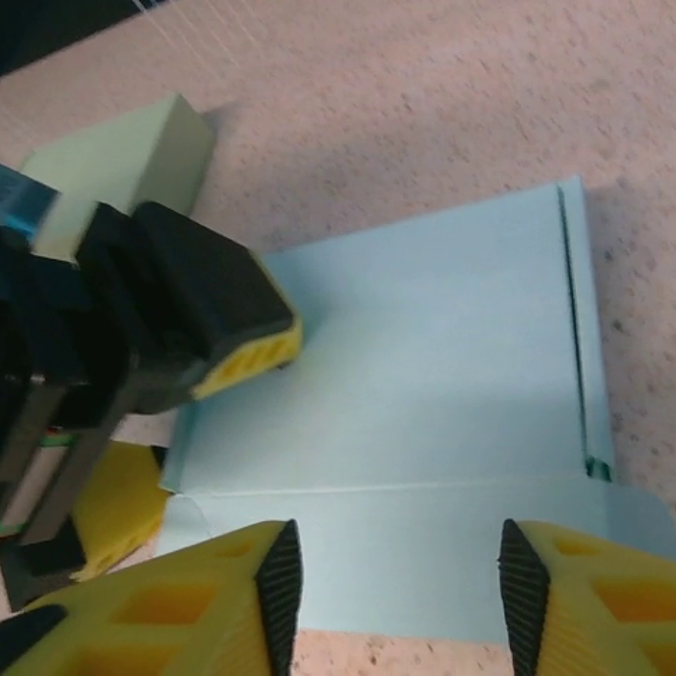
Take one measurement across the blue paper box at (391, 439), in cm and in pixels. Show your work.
Real size ≈ 14.5 cm
Opposite edges: (341, 236), (440, 638)
Size in the image = sqrt((440 - 341)^2 + (638 - 236)^2) = 414 px
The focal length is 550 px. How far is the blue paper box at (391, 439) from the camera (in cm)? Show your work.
Depth = focal length * real size / size in the image = 550 * 14.5 / 414 = 19.3 cm
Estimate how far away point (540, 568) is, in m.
0.072
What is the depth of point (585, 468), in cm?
15.0
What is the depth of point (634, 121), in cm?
23.7
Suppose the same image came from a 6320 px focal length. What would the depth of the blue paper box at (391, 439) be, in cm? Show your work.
Depth = focal length * real size / size in the image = 6320 * 14.5 / 414 = 221.4 cm
